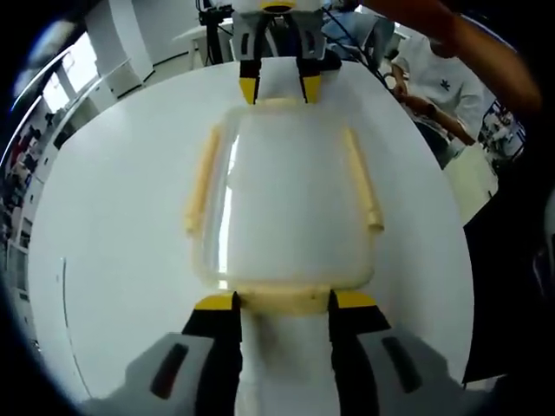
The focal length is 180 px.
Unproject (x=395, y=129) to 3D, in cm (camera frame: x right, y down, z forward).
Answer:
(15.7, -10.8, 20.1)

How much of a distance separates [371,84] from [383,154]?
19.9cm

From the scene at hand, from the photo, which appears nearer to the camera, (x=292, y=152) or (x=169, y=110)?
(x=292, y=152)

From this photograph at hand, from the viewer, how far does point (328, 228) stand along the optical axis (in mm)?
143

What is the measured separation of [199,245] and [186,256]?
0.62 inches

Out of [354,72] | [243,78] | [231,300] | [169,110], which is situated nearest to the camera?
[231,300]

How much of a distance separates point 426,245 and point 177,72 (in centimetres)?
357.8

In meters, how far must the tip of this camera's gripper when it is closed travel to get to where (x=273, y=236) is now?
0.03

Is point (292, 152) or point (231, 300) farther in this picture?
point (292, 152)

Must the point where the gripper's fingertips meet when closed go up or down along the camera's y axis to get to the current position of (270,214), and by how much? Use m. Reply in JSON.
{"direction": "up", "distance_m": 0.045}

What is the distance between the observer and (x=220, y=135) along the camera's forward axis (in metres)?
0.19

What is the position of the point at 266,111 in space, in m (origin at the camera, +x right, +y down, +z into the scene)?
(-0.019, -0.122, 0.208)

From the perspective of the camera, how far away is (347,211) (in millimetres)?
149

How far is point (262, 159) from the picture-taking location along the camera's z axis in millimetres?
174

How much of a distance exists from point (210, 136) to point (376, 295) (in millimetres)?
232

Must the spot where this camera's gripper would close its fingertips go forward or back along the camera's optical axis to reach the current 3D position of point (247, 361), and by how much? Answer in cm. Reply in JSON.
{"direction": "back", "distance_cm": 2.4}

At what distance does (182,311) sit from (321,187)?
6.34 inches

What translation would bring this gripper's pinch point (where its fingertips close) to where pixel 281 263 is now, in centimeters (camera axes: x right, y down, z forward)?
(0.2, -0.9, 0.8)

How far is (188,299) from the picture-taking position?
120 mm

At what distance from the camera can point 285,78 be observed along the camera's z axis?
25.5cm

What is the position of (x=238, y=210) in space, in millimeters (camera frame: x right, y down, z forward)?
(-37, 2, 151)

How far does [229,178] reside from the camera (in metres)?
0.16

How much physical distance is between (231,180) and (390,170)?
16.4 cm

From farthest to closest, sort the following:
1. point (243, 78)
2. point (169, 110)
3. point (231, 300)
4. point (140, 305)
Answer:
1. point (169, 110)
2. point (243, 78)
3. point (140, 305)
4. point (231, 300)

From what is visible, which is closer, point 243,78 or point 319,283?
point 319,283

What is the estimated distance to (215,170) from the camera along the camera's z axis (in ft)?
0.55

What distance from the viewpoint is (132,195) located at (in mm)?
163
